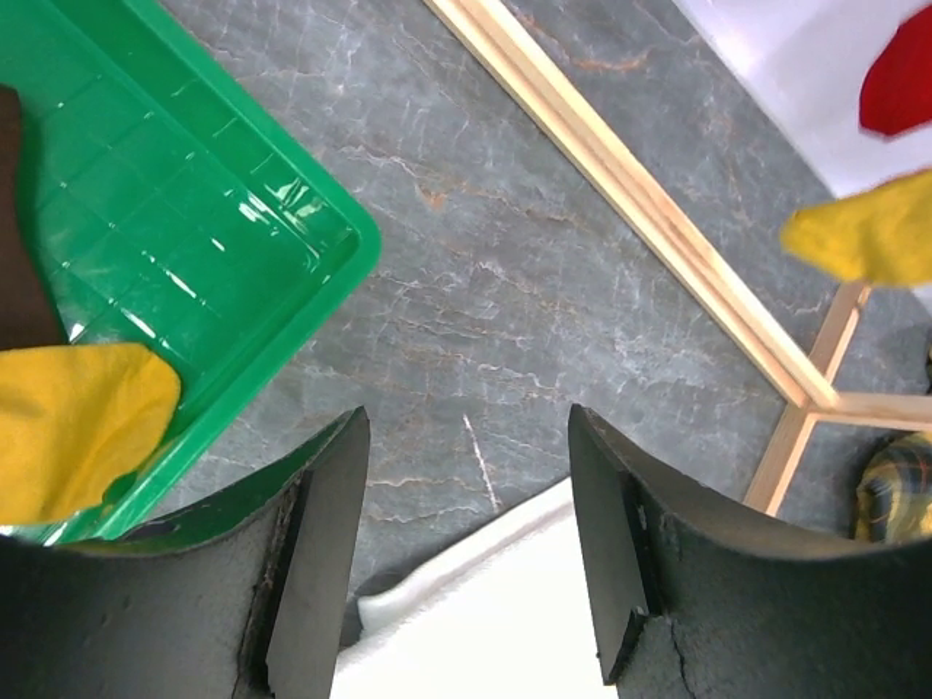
L/R of the dark brown fabric sock w.r.t. gripper: Left
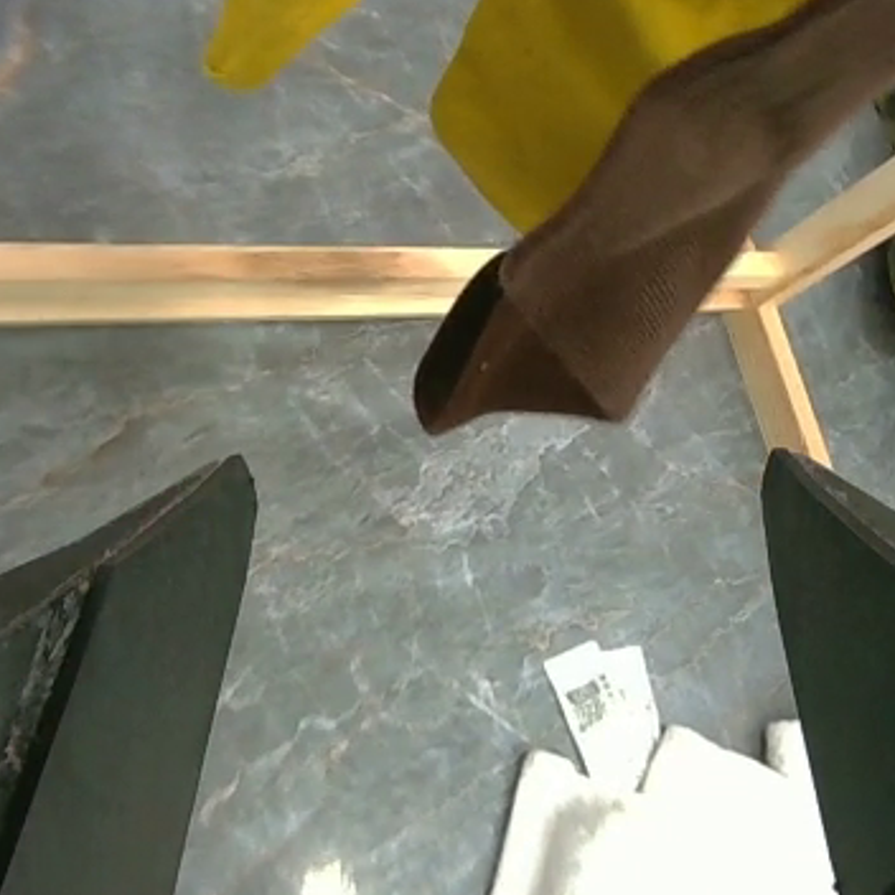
L/R of the dark brown fabric sock w.r.t. gripper: Right
